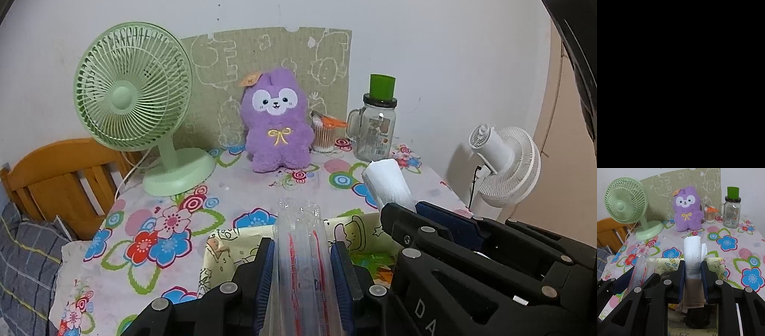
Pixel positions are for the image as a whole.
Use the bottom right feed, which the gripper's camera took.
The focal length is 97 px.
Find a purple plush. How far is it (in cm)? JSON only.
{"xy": [688, 210], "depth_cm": 41.4}
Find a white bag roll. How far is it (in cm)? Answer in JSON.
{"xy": [692, 253], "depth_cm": 12.6}
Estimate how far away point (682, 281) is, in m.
0.086
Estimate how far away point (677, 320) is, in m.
0.156
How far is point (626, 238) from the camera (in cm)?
64.4
